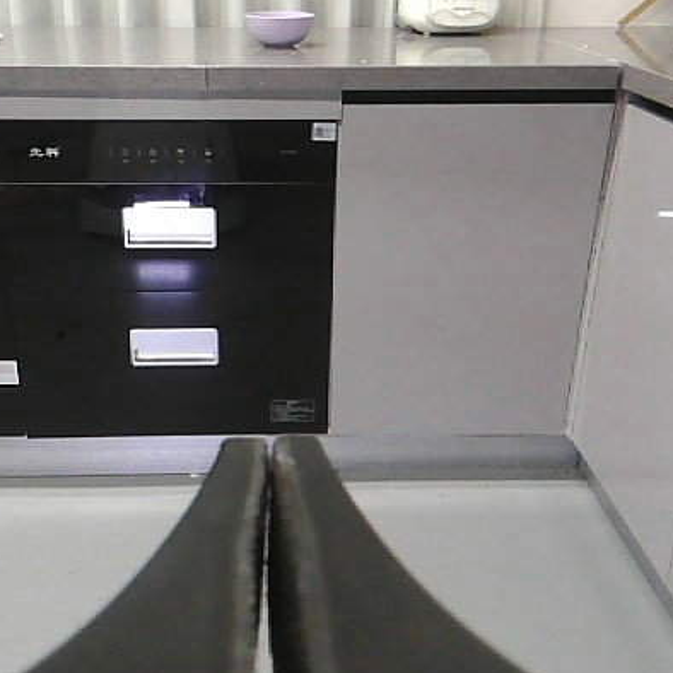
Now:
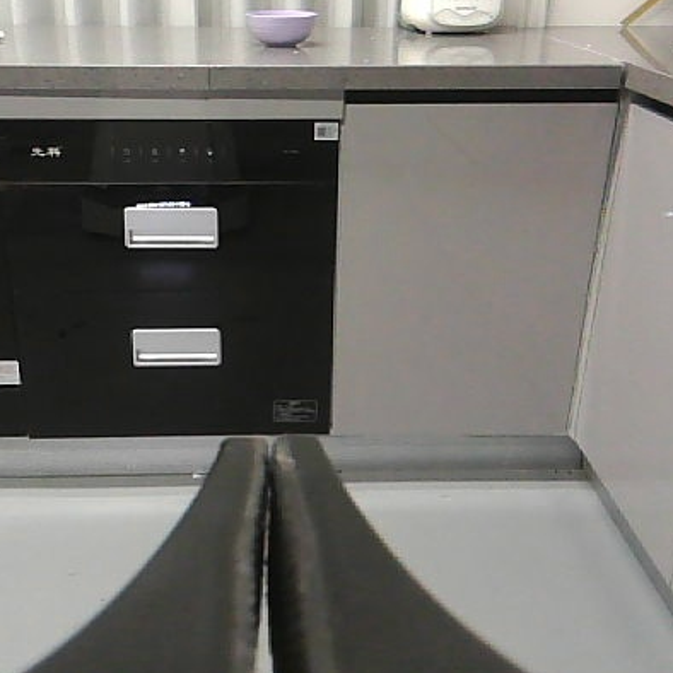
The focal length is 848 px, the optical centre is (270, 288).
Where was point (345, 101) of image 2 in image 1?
[343, 102]
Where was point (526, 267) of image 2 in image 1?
[524, 267]
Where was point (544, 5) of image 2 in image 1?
[541, 6]
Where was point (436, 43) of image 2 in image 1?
[434, 44]
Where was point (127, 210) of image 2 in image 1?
[125, 211]
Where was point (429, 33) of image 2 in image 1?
[427, 33]
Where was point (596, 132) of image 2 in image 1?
[593, 132]
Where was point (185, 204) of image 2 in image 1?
[184, 204]
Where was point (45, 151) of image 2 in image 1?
[43, 151]
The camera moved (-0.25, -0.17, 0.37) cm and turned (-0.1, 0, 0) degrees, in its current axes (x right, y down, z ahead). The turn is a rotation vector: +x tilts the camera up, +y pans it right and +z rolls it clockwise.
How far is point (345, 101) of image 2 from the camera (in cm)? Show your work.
Same point in image 1: (343, 102)
Lens distortion: small
With the camera's turn undone = (343, 102) rotated by (0.1, 0, 0) degrees = (343, 100)
Shift in x = 343 − 345 = -2 px, too small to triangulate
Estimated depth ≈ 140.0 cm
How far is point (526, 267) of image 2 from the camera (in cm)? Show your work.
Same point in image 1: (524, 267)
Lens distortion: small
With the camera's turn undone = (524, 267) rotated by (0.1, 0, 0) degrees = (524, 266)
Shift in x = 524 − 526 = -2 px, too small to triangulate
Estimated depth ≈ 152.4 cm
